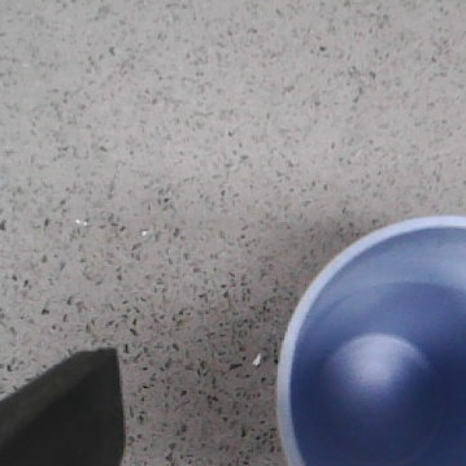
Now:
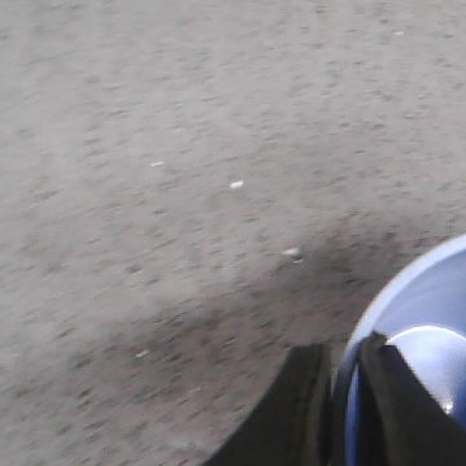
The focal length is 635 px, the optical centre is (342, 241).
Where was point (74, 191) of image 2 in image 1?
out of view
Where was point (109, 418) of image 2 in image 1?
out of view
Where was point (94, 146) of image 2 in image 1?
out of view
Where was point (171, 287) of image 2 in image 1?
out of view
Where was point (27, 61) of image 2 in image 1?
out of view
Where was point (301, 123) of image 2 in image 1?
out of view
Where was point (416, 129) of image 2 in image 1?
out of view
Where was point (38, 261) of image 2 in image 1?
out of view
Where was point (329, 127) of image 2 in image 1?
out of view
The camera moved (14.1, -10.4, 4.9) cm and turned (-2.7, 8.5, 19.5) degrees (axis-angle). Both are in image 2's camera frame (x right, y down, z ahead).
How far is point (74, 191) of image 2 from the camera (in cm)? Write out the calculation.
In image 1: out of view, so can't triangulate
Depth by eye: about 24.9 cm
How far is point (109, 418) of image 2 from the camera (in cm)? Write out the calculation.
In image 1: out of view, so can't triangulate
Depth by eye: about 22.8 cm
